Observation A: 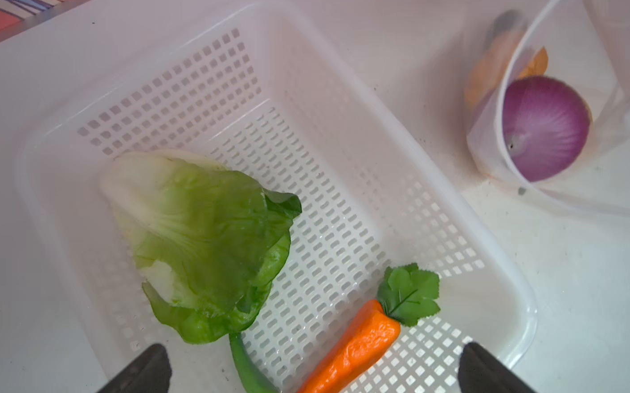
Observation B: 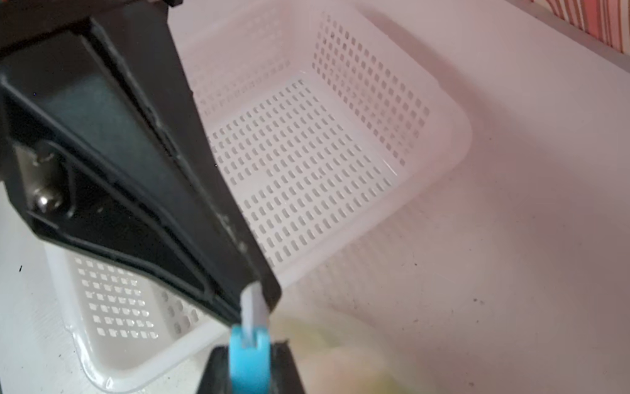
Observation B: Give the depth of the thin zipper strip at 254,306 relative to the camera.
3.8 inches from the camera.
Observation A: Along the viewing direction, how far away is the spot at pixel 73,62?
That's 14.7 inches.
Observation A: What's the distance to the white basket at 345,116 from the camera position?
Somewhere near 10.9 inches.
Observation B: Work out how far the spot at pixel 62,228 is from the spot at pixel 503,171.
Close to 17.2 inches.
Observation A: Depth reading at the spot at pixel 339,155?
12.5 inches or so.
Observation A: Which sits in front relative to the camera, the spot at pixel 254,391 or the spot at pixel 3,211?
The spot at pixel 254,391 is nearer the lens.
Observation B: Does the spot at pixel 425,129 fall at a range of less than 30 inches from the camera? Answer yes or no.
Yes
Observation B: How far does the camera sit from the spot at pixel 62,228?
Its depth is about 4.6 inches.
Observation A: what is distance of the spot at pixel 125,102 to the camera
It's about 10.3 inches away.
